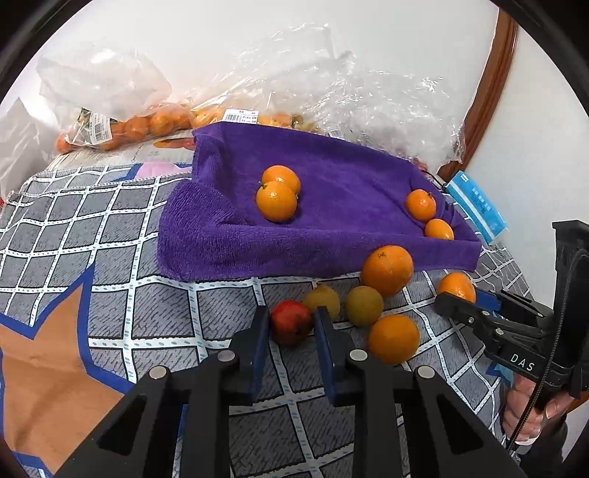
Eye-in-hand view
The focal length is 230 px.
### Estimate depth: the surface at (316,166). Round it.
It's about 28 cm away.

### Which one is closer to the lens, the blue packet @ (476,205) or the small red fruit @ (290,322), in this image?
The small red fruit is closer.

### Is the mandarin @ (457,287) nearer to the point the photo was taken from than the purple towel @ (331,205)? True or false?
true

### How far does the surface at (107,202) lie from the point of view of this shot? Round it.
It's 15 cm away.

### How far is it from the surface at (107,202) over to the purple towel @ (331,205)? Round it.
roughly 22 cm

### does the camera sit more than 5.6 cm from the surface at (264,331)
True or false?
true

